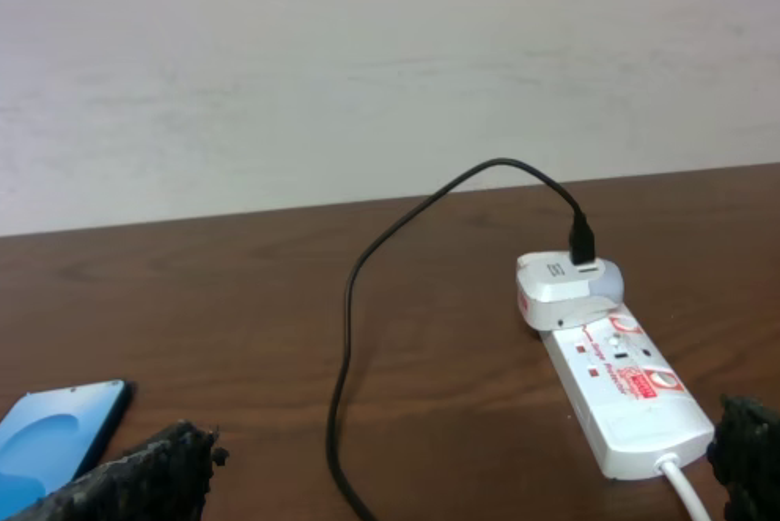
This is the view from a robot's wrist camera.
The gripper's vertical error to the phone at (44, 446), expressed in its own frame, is 0.151 m down.
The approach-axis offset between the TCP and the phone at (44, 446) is 0.160 m.
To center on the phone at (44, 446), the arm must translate left.
